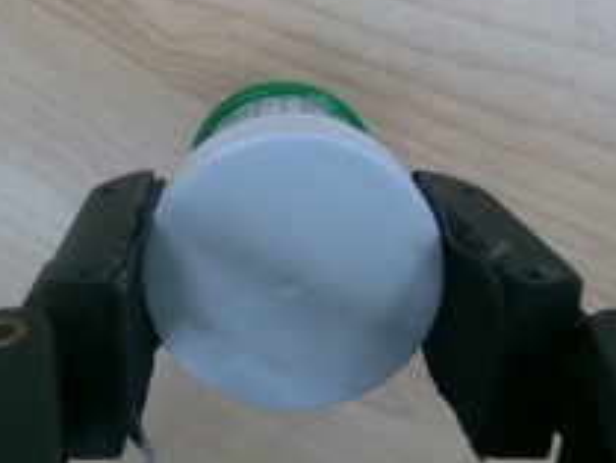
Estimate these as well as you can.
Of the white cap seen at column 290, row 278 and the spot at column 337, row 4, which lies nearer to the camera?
the white cap seen at column 290, row 278

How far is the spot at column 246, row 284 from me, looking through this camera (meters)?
0.082 meters

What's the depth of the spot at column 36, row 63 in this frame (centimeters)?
15.0 centimeters

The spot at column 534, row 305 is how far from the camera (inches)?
2.9 inches

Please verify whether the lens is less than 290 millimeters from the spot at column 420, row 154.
yes

